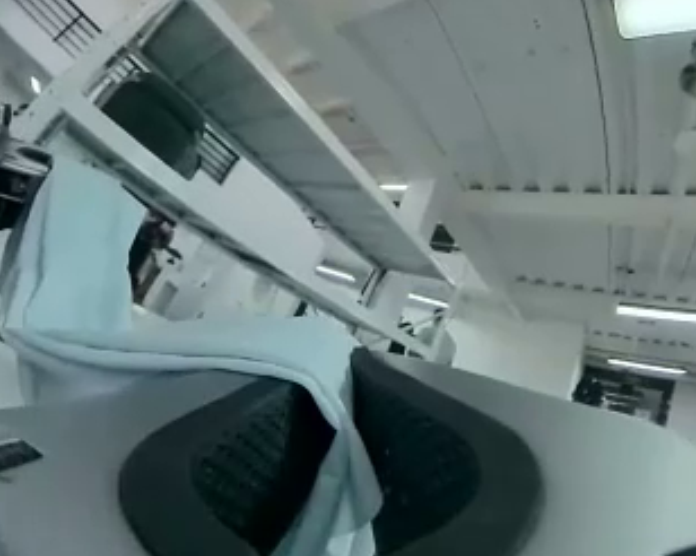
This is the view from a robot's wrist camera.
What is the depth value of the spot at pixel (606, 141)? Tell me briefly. Along the camera's viewing axis, the spot at pixel (606, 141) is 164.9 cm out.
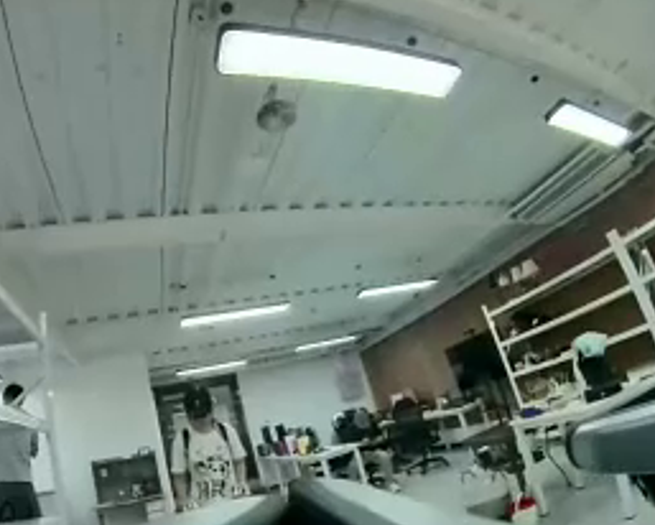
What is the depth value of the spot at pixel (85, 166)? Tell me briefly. Along the camera's viewing axis, the spot at pixel (85, 166) is 201.3 cm out.
